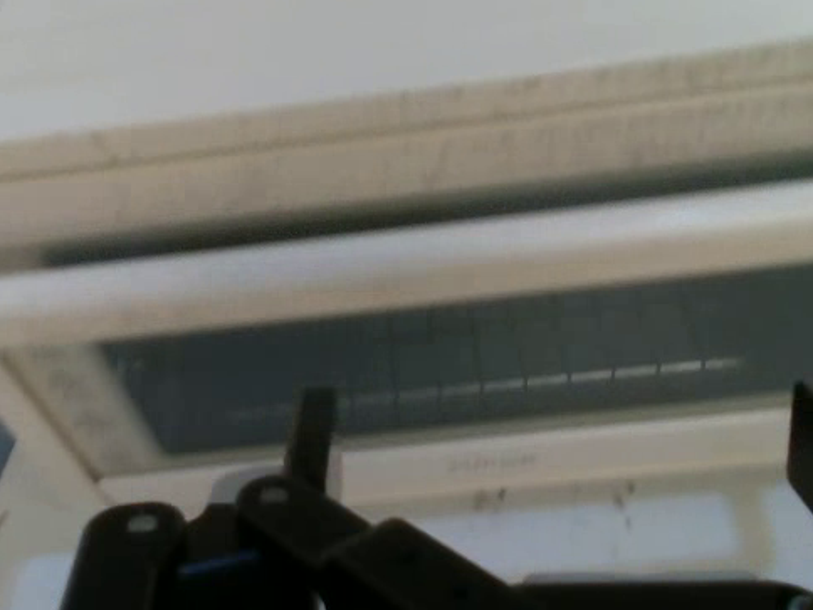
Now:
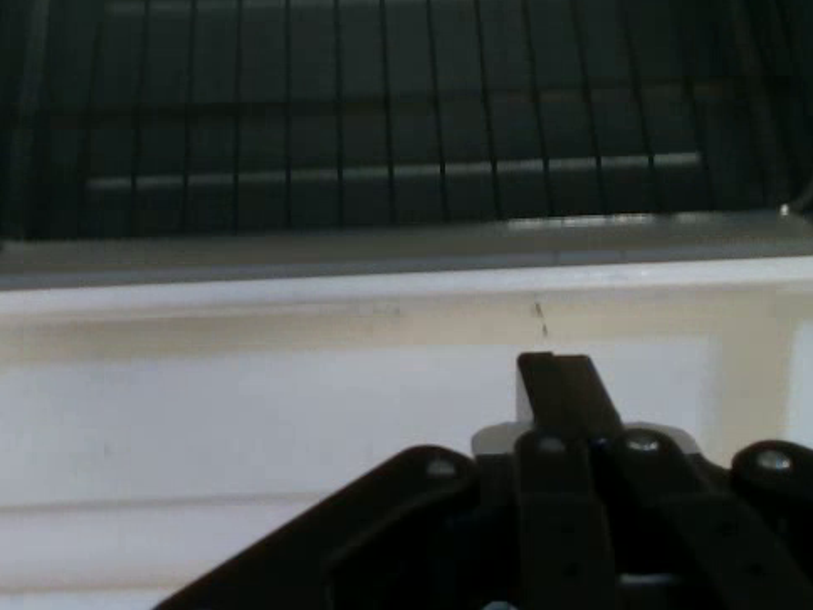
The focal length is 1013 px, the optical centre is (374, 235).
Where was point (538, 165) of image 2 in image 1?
[610, 367]
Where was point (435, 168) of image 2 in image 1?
[522, 375]
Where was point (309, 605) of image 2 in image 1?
on the gripper
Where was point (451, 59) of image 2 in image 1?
hidden
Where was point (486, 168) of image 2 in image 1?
[566, 373]
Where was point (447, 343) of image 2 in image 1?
[547, 531]
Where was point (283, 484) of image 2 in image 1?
out of view
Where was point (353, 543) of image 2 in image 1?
on the gripper
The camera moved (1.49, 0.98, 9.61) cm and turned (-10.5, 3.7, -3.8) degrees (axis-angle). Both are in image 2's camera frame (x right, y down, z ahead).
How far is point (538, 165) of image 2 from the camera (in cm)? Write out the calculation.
Same point in image 1: (610, 367)
Lens distortion: small
Corrected for the turn = (610, 367) rotated by (10.5, -3.7, 3.8) degrees = (537, 193)
Shift in y = 193 - 165 = 28 px
Pixels from centre = 193 - 235 = -42 px
Depth = (focal length · move down - pixels from centre · move ahead) / shift = (1013 · 0.98 - (-42) · 9.61) / 28 = (992.74 - (-403.62)) / 28 = 1396.36 / 28 = 49.9 cm
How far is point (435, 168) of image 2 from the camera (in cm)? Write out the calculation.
Same point in image 1: (522, 375)
Lens distortion: small
Corrected for the turn = (522, 375) rotated by (10.5, -3.7, 3.8) degrees = (451, 195)
Shift in y = 195 - 168 = 27 px
Pixels from centre = 195 - 235 = -40 px
Depth = (focal length · move down - pixels from centre · move ahead) / shift = (1013 · 0.98 - (-40) · 9.61) / 27 = (992.74 - (-384.4)) / 27 = 1377.14 / 27 = 51.0 cm
